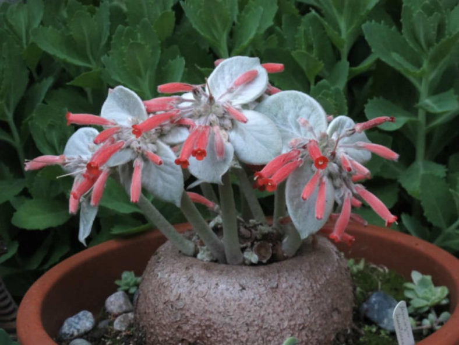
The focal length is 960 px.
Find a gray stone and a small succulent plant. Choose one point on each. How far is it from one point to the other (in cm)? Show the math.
Gray stone: at (380, 310), depth ≈ 64.5 cm
Small succulent plant: at (426, 303), depth ≈ 63.6 cm
Offset across the image ≈ 2.9 cm
Depth offset = 64.5 − 63.6 = 0.9 cm
Distance = √(offset across the image² + depth offset²) = √(2.9² + 0.9²) = 3.0 cm
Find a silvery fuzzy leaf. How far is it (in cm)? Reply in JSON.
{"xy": [307, 206], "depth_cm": 53.4}
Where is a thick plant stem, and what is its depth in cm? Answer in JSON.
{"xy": [230, 222], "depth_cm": 58.2}
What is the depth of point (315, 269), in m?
0.59
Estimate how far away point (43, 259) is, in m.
0.84
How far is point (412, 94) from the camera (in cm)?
80.5
